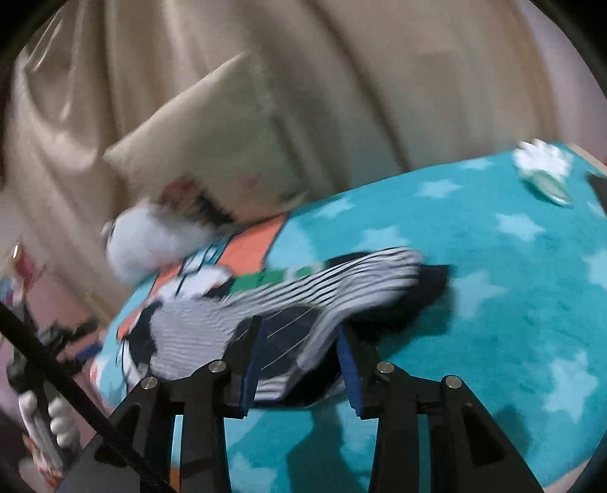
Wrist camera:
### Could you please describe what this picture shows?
A dark gripper is held over a bunched-up black, grey and white striped cloth on a teal star-patterned bed, with a cushion and a beige curtain behind it.

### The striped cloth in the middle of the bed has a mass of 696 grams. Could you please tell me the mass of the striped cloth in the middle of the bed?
696 grams

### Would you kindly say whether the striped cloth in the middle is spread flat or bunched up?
Bunched up

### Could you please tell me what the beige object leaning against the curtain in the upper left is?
It is a cushion.

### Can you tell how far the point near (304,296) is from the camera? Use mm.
214 mm

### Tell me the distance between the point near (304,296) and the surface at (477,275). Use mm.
156 mm

